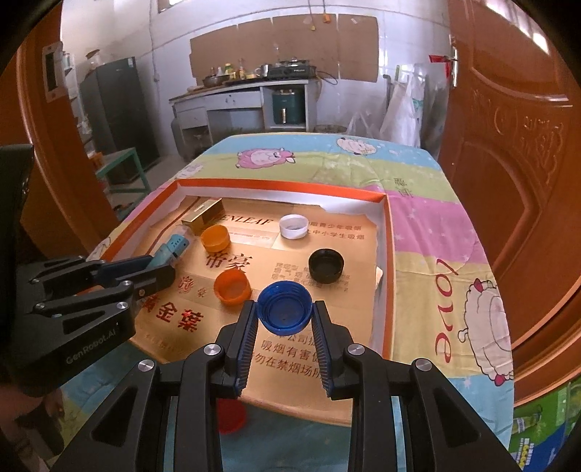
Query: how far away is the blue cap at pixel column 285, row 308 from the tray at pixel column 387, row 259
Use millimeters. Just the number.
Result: 109
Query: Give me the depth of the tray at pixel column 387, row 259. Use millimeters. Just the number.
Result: 183
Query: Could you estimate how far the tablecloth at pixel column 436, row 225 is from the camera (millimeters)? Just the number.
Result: 244
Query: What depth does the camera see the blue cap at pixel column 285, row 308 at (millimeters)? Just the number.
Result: 125
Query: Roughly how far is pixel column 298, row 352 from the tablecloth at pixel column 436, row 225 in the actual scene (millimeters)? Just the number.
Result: 232
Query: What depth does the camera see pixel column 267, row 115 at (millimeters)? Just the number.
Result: 1493
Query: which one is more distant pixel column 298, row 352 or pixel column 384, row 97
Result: pixel column 384, row 97
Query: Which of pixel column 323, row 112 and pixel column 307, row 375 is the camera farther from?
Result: pixel column 323, row 112
